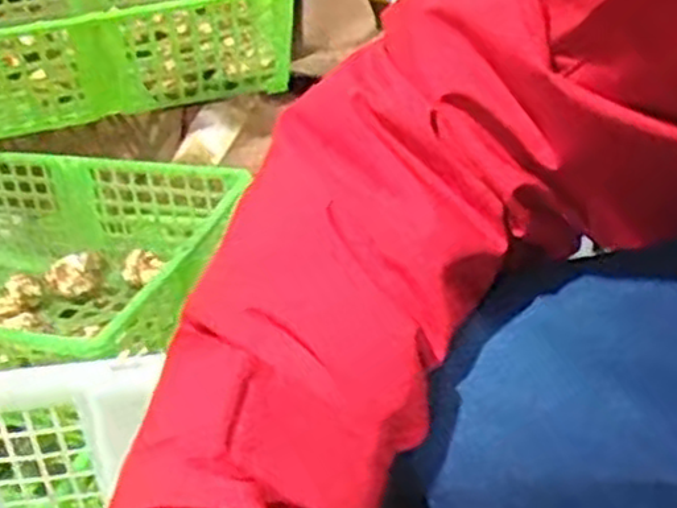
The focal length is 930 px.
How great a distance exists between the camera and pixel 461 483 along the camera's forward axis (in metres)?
0.335

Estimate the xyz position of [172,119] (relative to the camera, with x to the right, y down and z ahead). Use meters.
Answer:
(-0.141, -0.114, 0.784)

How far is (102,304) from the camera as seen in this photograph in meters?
0.728

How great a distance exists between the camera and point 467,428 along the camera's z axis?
33.5 cm

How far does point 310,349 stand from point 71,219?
1.647 feet

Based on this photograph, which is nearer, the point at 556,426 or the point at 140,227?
the point at 556,426

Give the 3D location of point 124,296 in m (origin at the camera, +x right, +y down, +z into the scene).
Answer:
(-0.169, 0.033, 0.730)

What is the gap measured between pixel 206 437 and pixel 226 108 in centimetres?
55.7

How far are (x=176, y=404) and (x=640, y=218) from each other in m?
0.182

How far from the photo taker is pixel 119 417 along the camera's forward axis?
51.7 centimetres

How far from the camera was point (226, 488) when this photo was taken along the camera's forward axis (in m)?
0.266

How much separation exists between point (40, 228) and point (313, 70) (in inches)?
13.22

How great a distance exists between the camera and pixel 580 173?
323 millimetres

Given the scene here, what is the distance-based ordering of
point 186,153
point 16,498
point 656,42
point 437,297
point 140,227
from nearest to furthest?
point 656,42
point 437,297
point 16,498
point 140,227
point 186,153

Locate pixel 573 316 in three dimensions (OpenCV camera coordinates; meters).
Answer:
(0.088, 0.023, 0.349)

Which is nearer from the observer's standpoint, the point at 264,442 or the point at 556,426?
the point at 264,442

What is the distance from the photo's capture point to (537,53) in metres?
0.301

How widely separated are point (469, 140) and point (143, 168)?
442 millimetres

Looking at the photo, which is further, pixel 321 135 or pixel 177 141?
pixel 177 141

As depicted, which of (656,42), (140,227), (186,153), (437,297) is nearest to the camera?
(656,42)

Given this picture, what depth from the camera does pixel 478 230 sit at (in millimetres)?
323

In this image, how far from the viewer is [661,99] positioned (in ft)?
0.962
